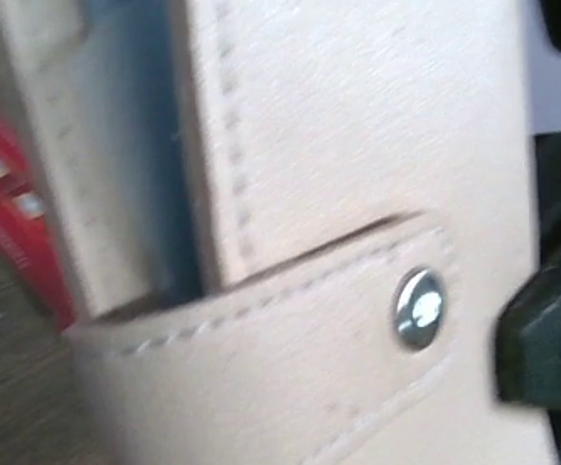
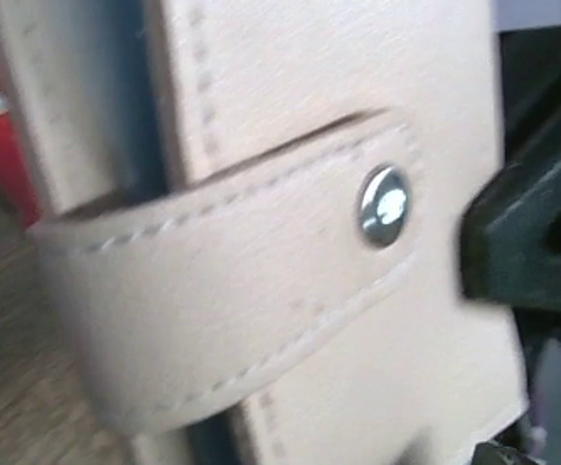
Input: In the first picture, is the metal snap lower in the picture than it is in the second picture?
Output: yes
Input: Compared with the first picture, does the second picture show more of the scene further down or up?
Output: down
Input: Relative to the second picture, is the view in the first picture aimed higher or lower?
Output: higher
